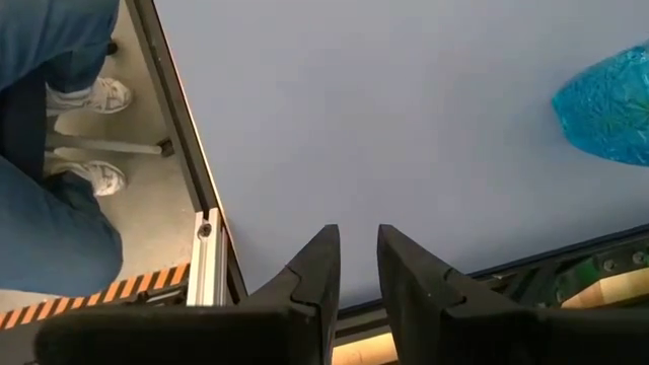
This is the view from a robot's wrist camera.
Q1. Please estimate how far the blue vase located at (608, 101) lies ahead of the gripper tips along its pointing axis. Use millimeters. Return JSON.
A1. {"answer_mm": 104}

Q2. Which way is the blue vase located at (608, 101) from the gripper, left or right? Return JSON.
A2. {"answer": "right"}

